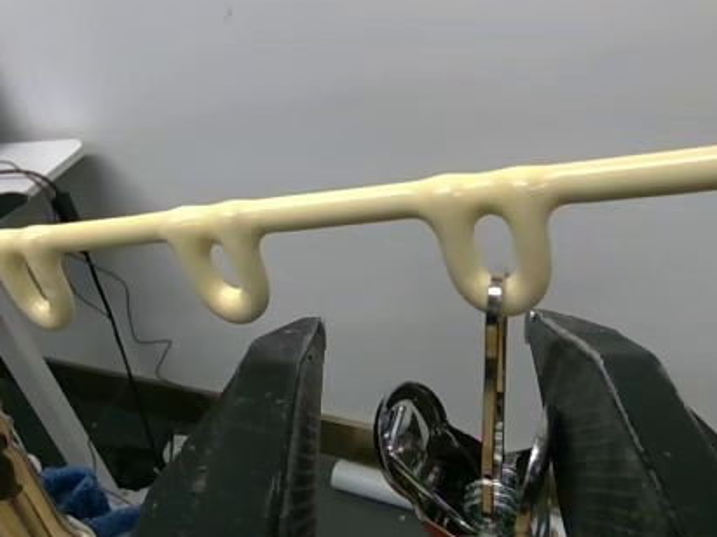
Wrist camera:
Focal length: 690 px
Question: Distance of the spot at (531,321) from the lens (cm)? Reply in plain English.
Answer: It's roughly 9.8 cm from the lens.

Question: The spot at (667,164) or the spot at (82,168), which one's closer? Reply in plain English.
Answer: The spot at (667,164) is closer.

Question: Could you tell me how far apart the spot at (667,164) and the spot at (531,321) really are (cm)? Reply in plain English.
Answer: 2.8 cm or so.

